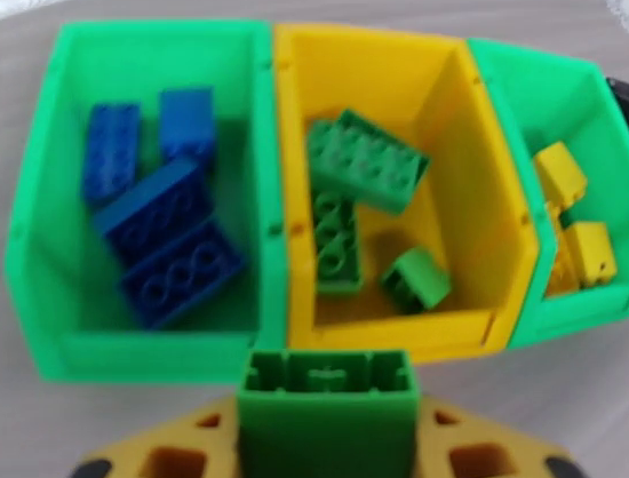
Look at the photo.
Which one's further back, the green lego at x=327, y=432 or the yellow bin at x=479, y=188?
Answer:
The yellow bin, it's more distant.
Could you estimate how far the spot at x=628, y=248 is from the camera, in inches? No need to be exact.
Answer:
Close to 11 in.
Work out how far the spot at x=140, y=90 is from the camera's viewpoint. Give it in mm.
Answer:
About 263 mm from the camera.
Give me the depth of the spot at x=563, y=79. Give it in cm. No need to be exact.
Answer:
Depth: 29 cm.
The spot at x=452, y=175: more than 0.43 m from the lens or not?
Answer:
Nope.
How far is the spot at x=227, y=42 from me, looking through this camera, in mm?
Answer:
Approximately 240 mm.
